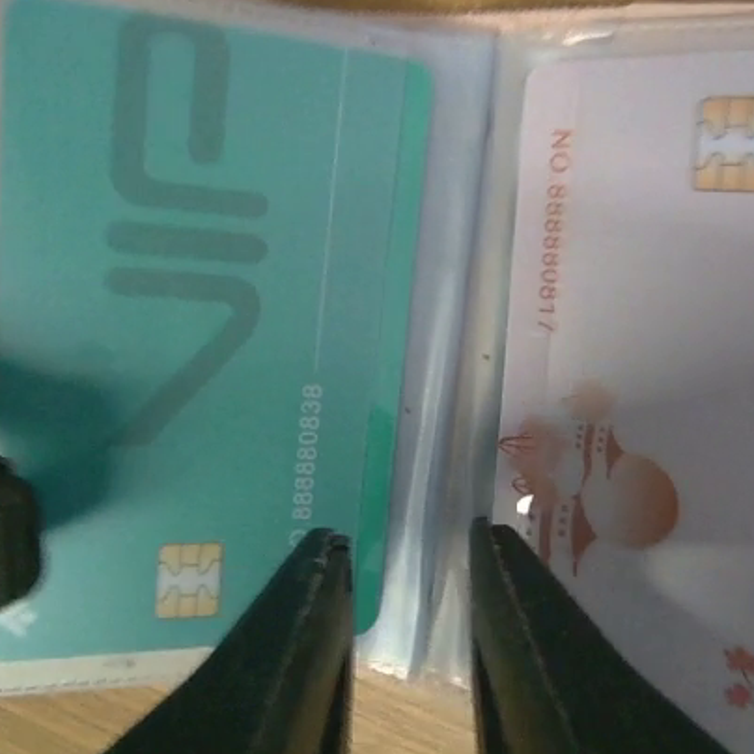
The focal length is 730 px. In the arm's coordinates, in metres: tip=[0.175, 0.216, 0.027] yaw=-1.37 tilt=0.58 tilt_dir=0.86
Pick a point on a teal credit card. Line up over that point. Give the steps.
Teal credit card: at (204, 202)
Going straight down, the gripper lands at: (444, 540)
Offset right in the picture ≈ -0.025 m
Offset up in the picture ≈ 0.048 m
Picture right, in the arm's axes = (cos(yaw), sin(yaw)) = (cos(-1.37), sin(-1.37)) = (0.199, -0.980)
Picture up, in the arm's axes = (-sin(yaw), cos(yaw)) = (0.980, 0.199)
Move = offset right × picture right + offset up × picture up = -0.025 × (0.199, -0.980) + 0.048 × (0.980, 0.199) = (0.042, 0.034) m
Goal = tip + move = (0.175, 0.216) + (0.042, 0.034) = (0.217, 0.250) m
Distance to move = √(0.042² + 0.034²) = 0.054 m
Lined up before moving (within 0.02 m)? 0.054 ≥ 0.02, so no
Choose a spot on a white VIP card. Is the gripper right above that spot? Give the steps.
White VIP card: at (751, 353)
Going straight down, the gripper lands at: (444, 540)
Offset right in the picture ≈ 0.040 m
Offset up in the picture ≈ 0.028 m
Picture right, in the arm's axes = (cos(yaw), sin(yaw)) = (cos(-1.37), sin(-1.37)) = (0.199, -0.980)
Picture up, in the arm's axes = (-sin(yaw), cos(yaw)) = (0.980, 0.199)
Move = offset right × picture right + offset up × picture up = 0.040 × (0.199, -0.980) + 0.028 × (0.980, 0.199) = (0.035, -0.034) m
Goal = tip + move = (0.175, 0.216) + (0.035, -0.034) = (0.210, 0.182) m
Distance to move = √(0.035² + (-0.034)²) = 0.049 m
Lined up (within 0.02 m)? 0.049 ≥ 0.02, so no
